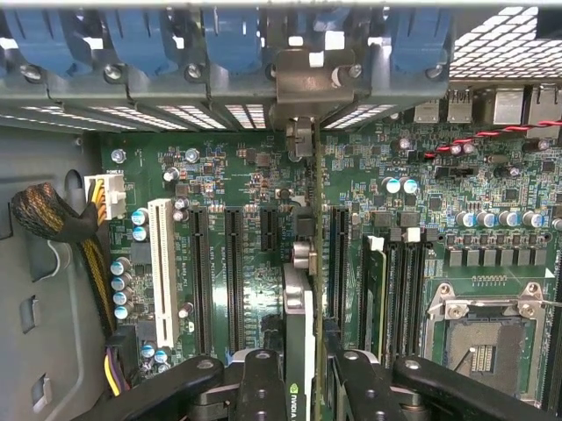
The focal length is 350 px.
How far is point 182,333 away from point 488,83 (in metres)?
0.218

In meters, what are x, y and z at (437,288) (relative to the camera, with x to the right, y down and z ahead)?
(0.098, 0.046, 0.213)

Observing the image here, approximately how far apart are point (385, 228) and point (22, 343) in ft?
0.616

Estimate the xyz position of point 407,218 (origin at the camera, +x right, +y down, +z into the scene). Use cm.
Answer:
(7.4, 0.2, 20.2)

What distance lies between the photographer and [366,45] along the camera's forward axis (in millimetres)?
87

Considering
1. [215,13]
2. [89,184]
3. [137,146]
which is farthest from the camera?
[137,146]

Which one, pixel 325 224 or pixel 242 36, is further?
pixel 325 224

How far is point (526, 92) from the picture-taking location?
171 millimetres

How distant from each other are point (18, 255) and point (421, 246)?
0.198 metres

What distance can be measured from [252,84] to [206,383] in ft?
0.260

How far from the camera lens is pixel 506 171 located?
19.6 centimetres

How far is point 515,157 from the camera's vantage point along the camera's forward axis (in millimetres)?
203

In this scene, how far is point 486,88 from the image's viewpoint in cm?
17.3

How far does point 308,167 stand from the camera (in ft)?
0.640

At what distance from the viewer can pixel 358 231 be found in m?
0.207

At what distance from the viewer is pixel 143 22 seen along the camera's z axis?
0.072 meters

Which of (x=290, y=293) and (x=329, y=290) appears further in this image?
(x=329, y=290)

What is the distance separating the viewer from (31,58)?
7.6 centimetres

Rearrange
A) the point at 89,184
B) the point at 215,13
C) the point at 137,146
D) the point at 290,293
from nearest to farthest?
the point at 215,13, the point at 290,293, the point at 89,184, the point at 137,146

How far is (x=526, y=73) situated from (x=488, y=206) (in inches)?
3.24

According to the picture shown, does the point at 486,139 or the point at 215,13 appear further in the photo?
the point at 486,139

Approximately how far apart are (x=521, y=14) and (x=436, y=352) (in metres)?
0.195

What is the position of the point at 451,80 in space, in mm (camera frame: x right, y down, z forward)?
(80, -63, 160)
